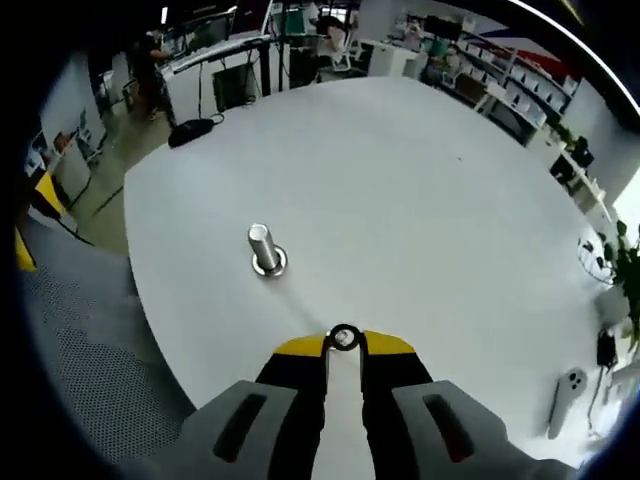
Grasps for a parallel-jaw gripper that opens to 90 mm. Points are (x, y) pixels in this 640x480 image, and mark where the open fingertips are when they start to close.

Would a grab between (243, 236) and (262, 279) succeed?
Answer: Yes

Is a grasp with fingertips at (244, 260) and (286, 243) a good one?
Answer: Yes

